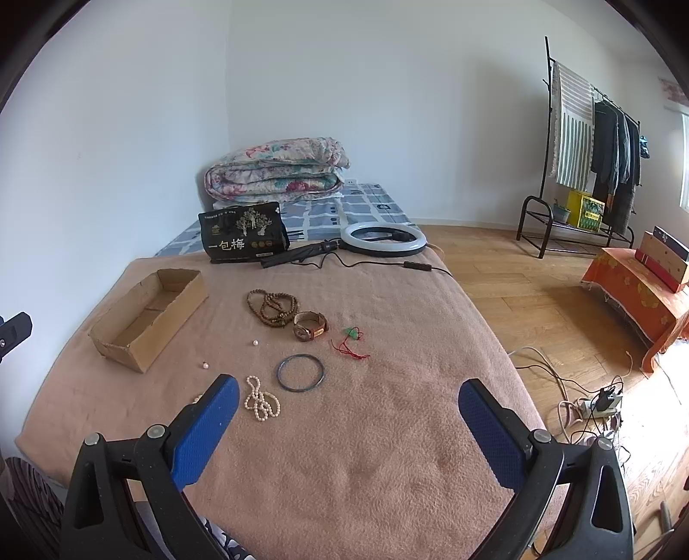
Q: When resizing the outline of the watch to match the black snack bag near [243, 237], would a scale factor below 1 be an error?
A: yes
Q: Claim one: the watch is bigger than the black snack bag near [243, 237]. Claim two: the black snack bag near [243, 237] is bigger than the watch. Which claim is true, claim two or claim one?
A: claim two
